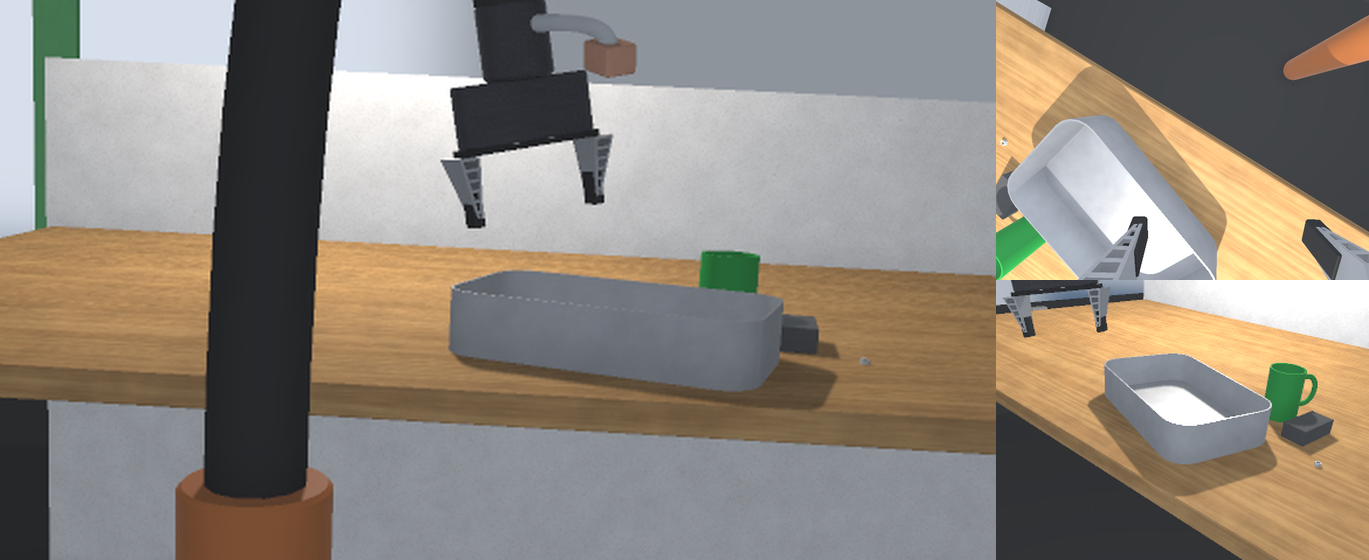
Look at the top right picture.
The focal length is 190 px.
1. Report fingertip-to-block located at [1003, 198] range.
about 417 mm
2. What depth would a depth sensor at the camera report for the nut located at [1003, 142]?
about 350 mm
3. relative position of the mug located at [1015, 245] wrt fingertips in gripper coords
left by 300 mm; down by 150 mm; forward by 131 mm
4. Approach-axis distance from fingertips to the bin located at [1106, 200], please.
about 177 mm
5. The bin located at [1106, 200] on the left side of the tool? (Y/N)
Y
6. which way to nudge the arm for the nut located at [1003, 142], left or right
left
